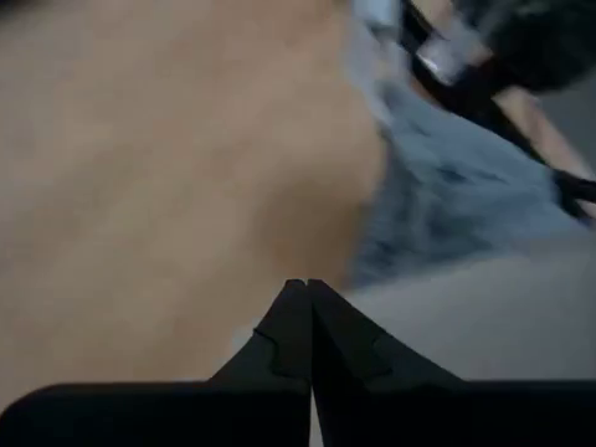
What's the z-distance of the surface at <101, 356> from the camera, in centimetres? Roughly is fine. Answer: 27
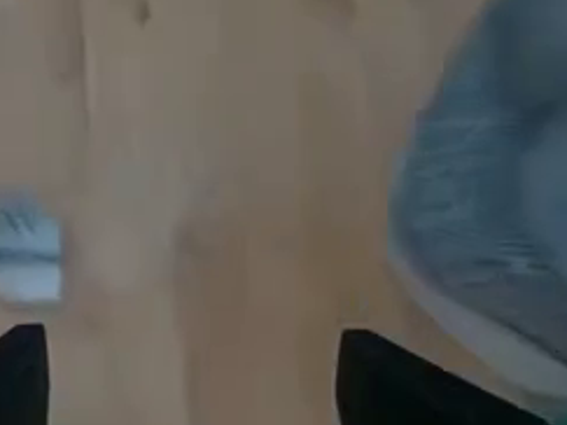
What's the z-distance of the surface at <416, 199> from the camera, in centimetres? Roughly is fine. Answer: 25
